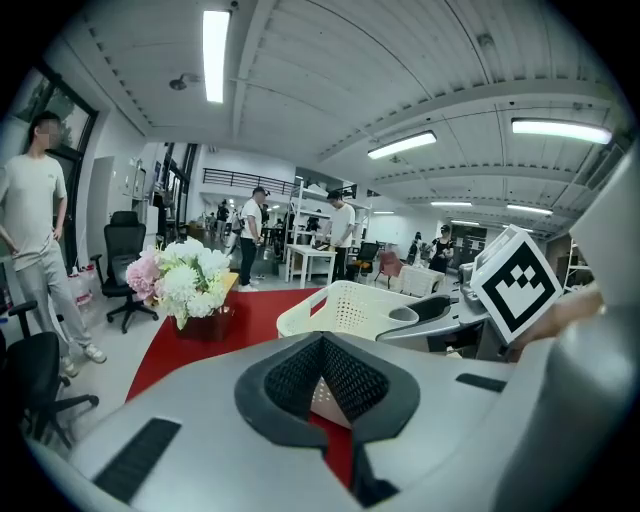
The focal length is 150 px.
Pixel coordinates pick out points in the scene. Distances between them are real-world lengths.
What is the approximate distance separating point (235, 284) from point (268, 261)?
10.212 feet

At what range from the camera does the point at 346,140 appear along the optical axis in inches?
93.27

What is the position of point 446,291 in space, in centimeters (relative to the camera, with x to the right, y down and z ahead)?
(18.1, 4.7, 17.6)

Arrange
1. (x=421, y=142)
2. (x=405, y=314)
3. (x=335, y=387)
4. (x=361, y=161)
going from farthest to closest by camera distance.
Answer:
(x=361, y=161)
(x=421, y=142)
(x=405, y=314)
(x=335, y=387)

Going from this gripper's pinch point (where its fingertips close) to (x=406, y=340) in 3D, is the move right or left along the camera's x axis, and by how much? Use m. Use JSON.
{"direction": "right", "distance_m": 0.082}

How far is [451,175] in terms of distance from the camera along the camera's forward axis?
231.3 cm

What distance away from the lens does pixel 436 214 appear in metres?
4.029

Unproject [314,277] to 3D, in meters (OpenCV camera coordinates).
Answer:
(-0.106, 0.408, 3.228)

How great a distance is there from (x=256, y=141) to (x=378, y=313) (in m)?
3.690

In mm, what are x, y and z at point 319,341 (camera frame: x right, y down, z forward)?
(0, 58, 99)

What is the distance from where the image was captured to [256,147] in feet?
8.526

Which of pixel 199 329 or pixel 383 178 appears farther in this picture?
pixel 383 178

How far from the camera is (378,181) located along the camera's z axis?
12.578 feet

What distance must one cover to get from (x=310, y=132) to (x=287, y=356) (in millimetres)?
3238

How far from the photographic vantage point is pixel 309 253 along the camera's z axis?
215.3 centimetres

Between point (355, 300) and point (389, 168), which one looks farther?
point (389, 168)

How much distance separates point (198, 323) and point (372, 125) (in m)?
2.937

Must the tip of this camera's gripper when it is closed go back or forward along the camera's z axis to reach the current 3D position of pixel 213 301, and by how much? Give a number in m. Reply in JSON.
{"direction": "forward", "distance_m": 0.111}

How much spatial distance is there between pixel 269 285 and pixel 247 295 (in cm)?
210.1

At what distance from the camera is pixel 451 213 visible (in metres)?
3.928

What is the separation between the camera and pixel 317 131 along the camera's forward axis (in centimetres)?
223.4

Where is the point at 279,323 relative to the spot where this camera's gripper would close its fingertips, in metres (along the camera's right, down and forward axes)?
(-0.055, 0.024, 0.059)

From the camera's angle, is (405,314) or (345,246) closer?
(405,314)

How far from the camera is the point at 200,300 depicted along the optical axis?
0.681ft

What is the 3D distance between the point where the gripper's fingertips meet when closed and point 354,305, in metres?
0.271

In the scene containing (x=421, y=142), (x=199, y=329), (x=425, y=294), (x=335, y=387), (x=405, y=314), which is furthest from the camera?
(x=425, y=294)

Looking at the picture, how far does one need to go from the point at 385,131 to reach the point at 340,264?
2208 mm
